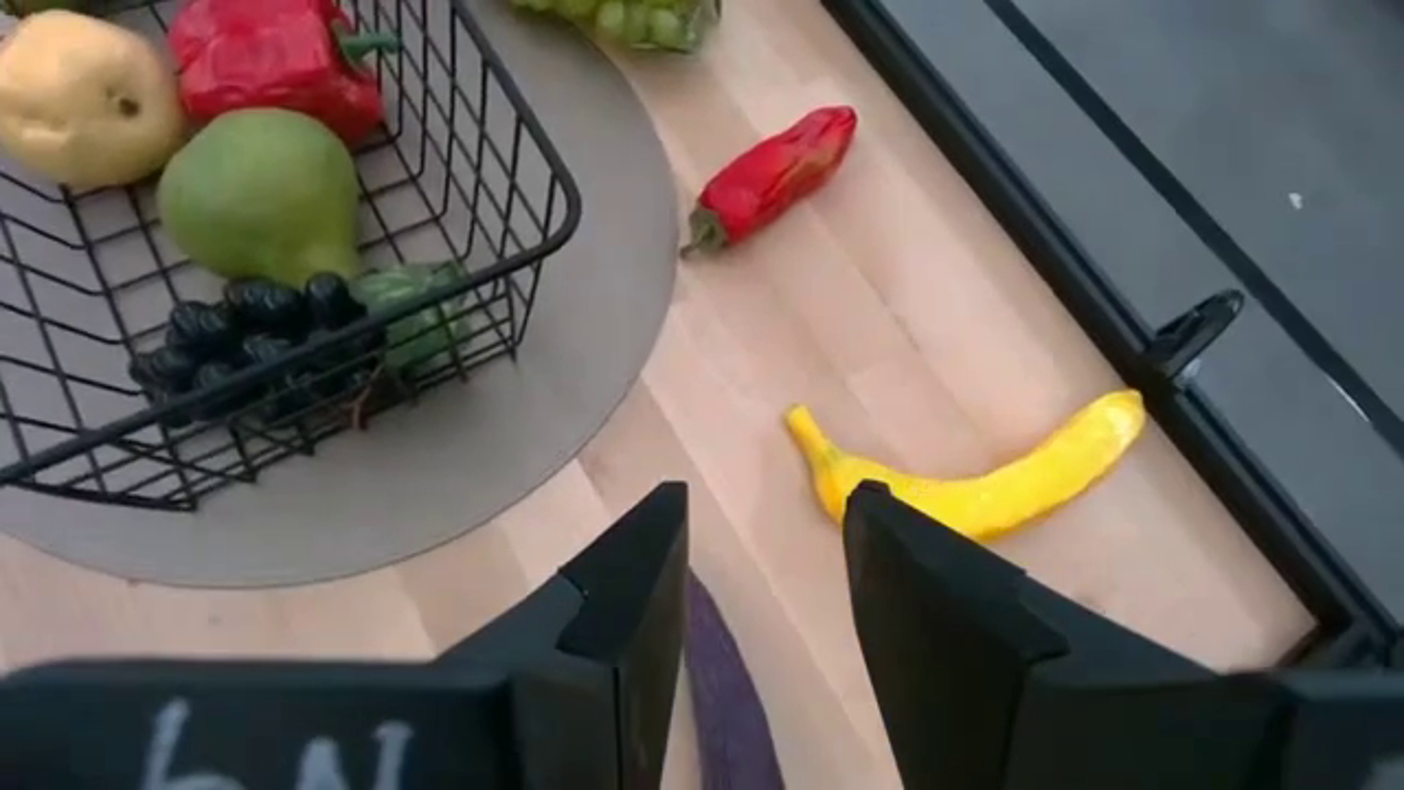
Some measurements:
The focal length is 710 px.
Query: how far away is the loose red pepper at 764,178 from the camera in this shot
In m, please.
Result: 0.390 m.
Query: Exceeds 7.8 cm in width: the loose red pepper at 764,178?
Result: Nope
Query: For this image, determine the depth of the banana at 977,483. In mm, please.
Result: The camera is 345 mm from the banana at 977,483.
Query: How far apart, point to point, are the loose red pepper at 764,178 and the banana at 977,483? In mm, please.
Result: It comes to 195 mm.
